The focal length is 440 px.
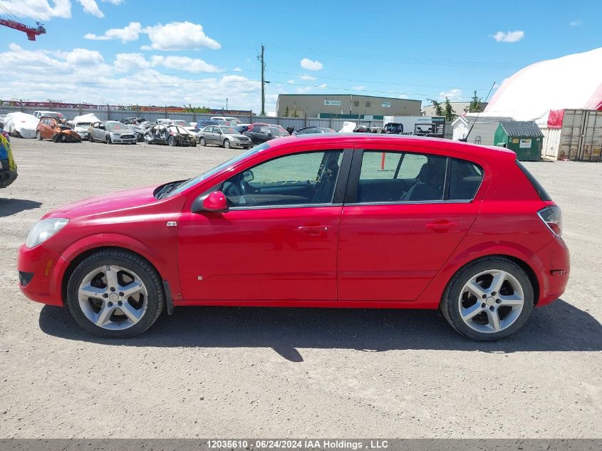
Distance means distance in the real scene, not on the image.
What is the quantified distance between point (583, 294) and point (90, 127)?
3136cm

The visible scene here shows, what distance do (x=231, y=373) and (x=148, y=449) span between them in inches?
32.2

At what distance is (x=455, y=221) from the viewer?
3.40 m

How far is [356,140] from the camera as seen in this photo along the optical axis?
11.7 ft

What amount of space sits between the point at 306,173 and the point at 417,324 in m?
1.66

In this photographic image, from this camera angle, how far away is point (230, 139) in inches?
1144

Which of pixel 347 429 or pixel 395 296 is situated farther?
pixel 395 296

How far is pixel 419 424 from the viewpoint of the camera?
2635 mm

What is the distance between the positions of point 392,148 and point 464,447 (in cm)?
218

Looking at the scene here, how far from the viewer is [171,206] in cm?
344

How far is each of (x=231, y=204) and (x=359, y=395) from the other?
1.69 metres

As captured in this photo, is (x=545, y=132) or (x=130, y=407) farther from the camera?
(x=545, y=132)

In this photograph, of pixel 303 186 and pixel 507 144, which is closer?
pixel 303 186

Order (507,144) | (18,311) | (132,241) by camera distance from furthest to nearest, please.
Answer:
(507,144) > (18,311) > (132,241)

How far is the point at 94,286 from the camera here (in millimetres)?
3498

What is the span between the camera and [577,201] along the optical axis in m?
10.7

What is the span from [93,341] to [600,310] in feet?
15.1

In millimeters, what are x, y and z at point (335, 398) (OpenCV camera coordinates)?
(221, 1119, 2857)

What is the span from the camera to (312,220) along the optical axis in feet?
11.1

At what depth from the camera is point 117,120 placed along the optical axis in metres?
54.9

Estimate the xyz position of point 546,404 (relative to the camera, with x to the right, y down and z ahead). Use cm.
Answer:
(157, 115, 284)

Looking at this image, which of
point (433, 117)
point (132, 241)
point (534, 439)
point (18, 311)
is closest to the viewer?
point (534, 439)

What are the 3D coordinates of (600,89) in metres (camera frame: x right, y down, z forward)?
(23.22, -10.53, 34.22)
